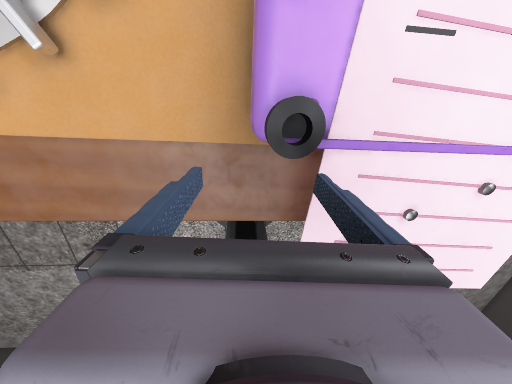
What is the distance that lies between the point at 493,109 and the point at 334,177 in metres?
0.22

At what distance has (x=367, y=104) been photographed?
222 mm

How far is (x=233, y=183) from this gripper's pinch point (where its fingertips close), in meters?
0.14

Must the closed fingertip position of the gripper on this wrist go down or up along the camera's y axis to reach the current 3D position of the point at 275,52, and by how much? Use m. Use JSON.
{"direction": "up", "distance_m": 0.139}

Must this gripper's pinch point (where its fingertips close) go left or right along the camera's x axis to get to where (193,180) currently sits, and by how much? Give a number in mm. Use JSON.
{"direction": "left", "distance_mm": 63}

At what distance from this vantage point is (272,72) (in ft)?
0.67

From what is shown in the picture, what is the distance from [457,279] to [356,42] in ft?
1.66

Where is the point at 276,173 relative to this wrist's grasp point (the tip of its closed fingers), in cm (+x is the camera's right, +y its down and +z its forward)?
(3.5, -2.1, 13.0)

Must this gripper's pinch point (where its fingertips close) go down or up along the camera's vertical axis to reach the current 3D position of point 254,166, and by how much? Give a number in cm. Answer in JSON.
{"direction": "up", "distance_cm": 3.3}

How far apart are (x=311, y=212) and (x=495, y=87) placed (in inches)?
10.71

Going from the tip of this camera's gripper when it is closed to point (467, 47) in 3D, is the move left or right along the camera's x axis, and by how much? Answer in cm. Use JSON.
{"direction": "right", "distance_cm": 23.5}

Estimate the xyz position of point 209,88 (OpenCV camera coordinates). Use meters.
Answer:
(-0.070, -0.155, 0.270)

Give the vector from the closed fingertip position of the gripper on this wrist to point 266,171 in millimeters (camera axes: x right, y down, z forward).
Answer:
(16, -24, 127)

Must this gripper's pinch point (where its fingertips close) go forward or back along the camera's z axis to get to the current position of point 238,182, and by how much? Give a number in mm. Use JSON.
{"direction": "forward", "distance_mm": 132}

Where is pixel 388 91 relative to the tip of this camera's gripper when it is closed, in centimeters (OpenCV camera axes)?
(15.6, -10.7, 0.9)

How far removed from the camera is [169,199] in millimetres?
129

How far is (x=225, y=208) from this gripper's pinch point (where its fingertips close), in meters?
0.17

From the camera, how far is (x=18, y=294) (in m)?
1.40

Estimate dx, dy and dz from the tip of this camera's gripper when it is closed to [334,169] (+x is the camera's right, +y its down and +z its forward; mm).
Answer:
(107, -18, 47)

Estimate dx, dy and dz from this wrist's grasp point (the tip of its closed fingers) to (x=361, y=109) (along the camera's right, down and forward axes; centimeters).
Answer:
(12.7, -8.8, 1.6)
